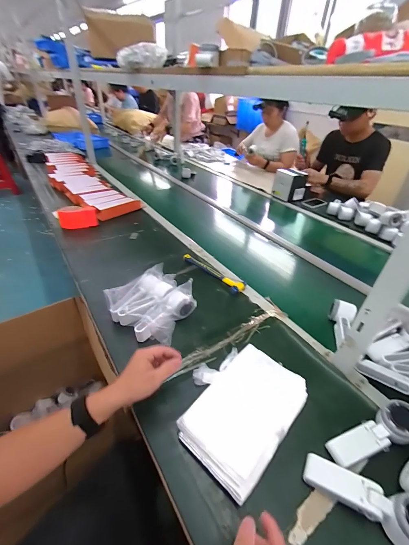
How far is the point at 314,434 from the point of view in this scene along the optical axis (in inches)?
17.67

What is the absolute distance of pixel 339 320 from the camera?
654 mm

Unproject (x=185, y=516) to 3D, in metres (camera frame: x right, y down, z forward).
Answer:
(-0.029, 0.368, 0.384)

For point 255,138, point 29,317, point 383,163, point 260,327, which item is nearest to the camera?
point 260,327

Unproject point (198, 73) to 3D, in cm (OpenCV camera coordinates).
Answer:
(-1.7, -53.7, 68.7)

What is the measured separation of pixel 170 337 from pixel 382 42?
68.7cm

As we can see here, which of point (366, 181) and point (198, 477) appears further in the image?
point (366, 181)

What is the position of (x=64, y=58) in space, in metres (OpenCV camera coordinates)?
(-0.885, -1.348, 1.604)

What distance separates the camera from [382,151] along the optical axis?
1.384 metres

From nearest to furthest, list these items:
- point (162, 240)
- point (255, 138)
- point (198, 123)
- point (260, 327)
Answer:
point (260, 327), point (162, 240), point (255, 138), point (198, 123)

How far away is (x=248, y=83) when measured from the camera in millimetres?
553

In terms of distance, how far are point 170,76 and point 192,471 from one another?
0.995m

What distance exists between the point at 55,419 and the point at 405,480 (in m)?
0.542

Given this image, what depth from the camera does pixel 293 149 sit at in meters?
1.789

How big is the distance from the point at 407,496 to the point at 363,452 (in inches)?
2.78

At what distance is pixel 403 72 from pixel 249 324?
54.1 cm

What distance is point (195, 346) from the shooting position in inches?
23.90

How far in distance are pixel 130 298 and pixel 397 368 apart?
626mm

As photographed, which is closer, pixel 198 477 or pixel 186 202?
pixel 198 477

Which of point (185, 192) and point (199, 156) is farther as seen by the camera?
point (199, 156)

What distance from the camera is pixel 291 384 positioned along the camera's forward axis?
49.9cm

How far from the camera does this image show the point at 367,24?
500 mm

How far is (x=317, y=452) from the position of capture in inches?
17.01
